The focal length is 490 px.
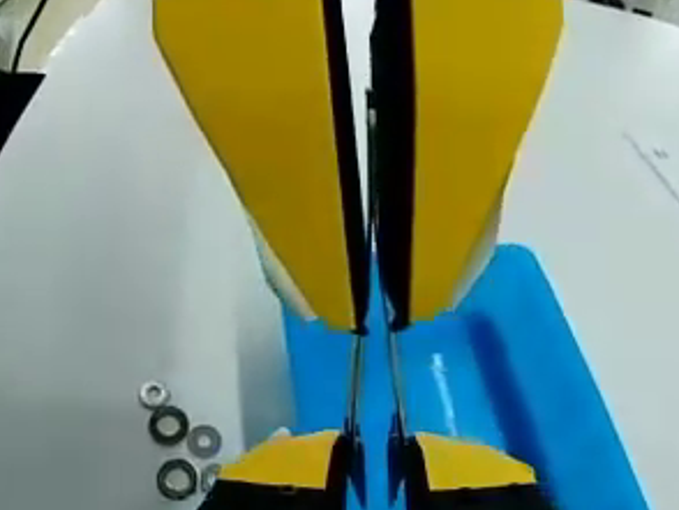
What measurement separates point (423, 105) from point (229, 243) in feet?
0.784

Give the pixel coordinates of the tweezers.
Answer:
(352, 386)

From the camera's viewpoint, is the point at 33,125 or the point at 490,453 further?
the point at 33,125

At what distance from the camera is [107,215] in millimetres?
288

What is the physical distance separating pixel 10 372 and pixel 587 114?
0.522 m

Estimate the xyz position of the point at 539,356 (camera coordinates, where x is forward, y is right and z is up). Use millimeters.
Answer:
(212, 92, -49)

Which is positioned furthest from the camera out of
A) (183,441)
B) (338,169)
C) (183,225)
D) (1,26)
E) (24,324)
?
(1,26)

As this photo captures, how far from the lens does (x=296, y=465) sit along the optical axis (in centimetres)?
9.0

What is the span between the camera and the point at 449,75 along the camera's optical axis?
0.056 metres

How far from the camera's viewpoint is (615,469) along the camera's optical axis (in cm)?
15.6

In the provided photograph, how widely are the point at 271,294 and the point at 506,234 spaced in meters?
0.159

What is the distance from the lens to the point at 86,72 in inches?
15.92

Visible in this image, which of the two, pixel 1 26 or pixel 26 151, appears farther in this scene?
pixel 1 26

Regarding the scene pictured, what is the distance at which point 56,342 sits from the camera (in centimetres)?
22.6

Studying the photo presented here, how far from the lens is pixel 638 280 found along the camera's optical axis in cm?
29.0

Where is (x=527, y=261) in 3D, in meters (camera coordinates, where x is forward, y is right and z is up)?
(0.223, 0.090, -0.004)

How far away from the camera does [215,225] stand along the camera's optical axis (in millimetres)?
292

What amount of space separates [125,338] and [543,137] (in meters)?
0.361
